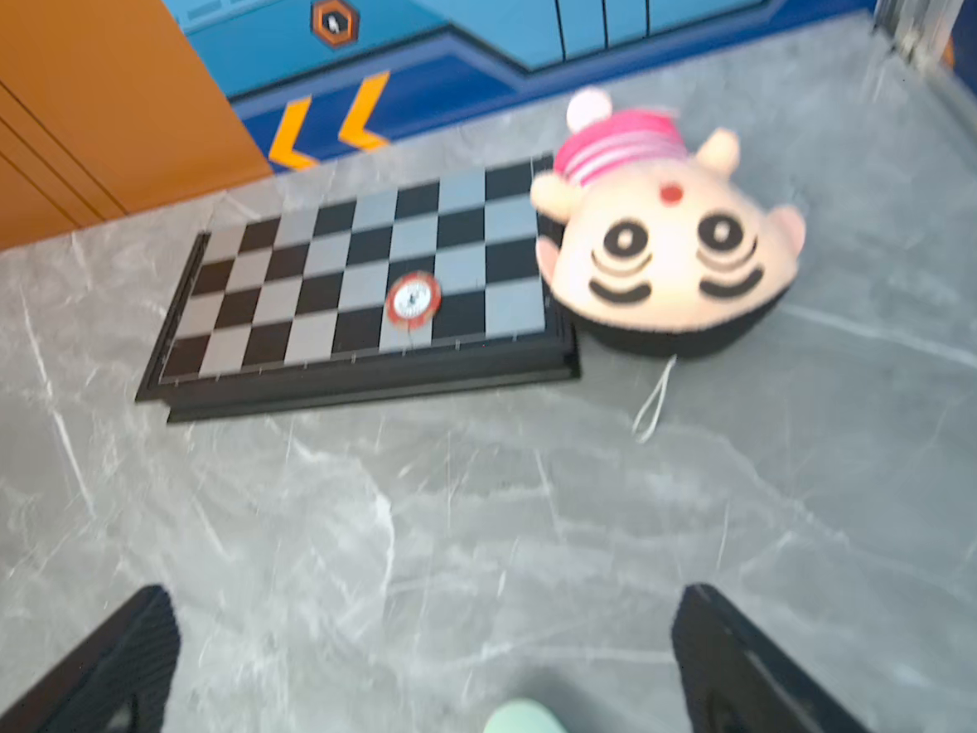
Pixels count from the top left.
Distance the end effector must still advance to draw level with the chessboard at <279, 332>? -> 286 mm along the approach axis.
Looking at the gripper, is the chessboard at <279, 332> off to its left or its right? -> Left, no doubt.
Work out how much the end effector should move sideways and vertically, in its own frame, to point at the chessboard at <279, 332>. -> You'd move 100 mm to the left and 117 mm down.
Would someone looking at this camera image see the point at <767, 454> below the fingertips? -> No.
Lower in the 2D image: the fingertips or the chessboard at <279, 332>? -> In the 2D image, the fingertips appear lower than the chessboard at <279, 332>.
